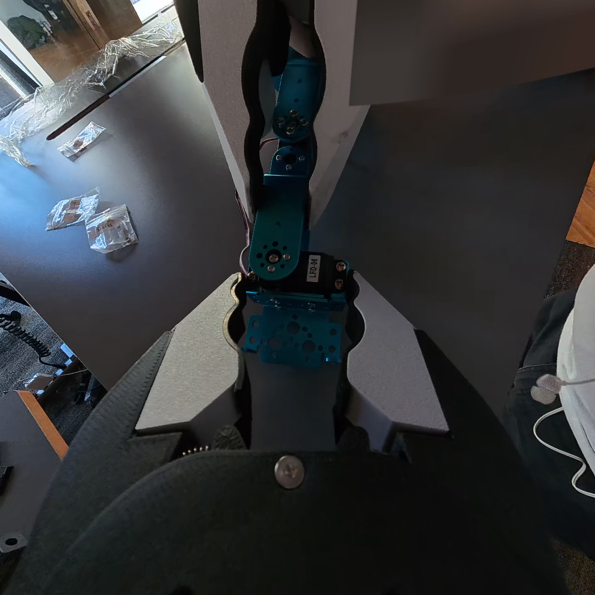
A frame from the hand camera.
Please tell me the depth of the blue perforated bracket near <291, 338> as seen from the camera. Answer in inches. 5.8 inches
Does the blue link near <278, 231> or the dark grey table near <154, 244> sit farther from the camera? The dark grey table
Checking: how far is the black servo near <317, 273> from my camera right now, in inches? 5.2 inches
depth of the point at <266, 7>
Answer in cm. 9.7 centimeters
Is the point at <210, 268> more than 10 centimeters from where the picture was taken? Yep
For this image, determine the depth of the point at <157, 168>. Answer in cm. 27.8 centimeters
